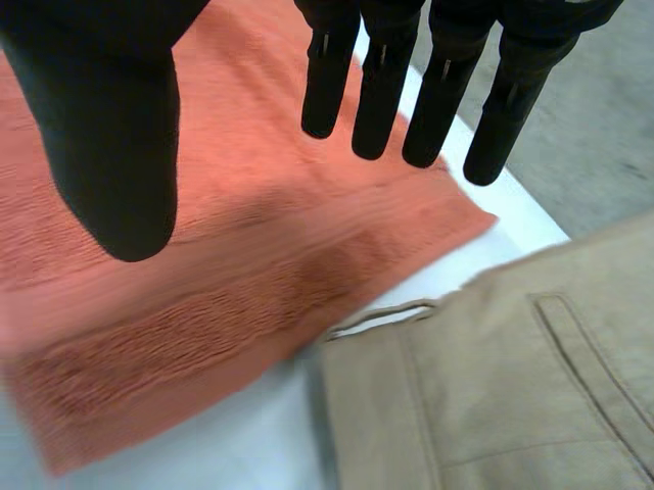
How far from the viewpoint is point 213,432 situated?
0.16 metres

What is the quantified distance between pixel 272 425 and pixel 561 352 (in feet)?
0.40

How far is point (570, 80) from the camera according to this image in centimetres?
50.6

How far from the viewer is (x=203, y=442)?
156 millimetres

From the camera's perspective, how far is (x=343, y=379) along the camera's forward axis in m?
0.17

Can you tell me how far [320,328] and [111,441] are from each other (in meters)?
0.11

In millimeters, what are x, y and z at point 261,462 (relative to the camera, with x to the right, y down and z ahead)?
(-25, 89, 162)

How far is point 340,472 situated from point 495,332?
84mm

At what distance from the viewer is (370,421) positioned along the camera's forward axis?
0.16 metres

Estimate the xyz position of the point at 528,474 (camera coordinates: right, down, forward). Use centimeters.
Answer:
(6.7, 7.6, 13.0)

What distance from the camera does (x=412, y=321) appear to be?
0.18 m

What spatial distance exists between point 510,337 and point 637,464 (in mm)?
55

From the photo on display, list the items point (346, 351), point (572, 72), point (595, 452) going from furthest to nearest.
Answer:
point (572, 72) > point (346, 351) > point (595, 452)

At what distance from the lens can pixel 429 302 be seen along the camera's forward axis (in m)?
0.19

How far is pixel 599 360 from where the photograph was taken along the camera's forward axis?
0.489 ft

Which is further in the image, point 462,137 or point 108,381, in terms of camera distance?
point 462,137

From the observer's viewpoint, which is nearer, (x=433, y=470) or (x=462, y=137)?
(x=433, y=470)

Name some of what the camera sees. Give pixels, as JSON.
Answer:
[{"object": "towel", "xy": [204, 255]}]
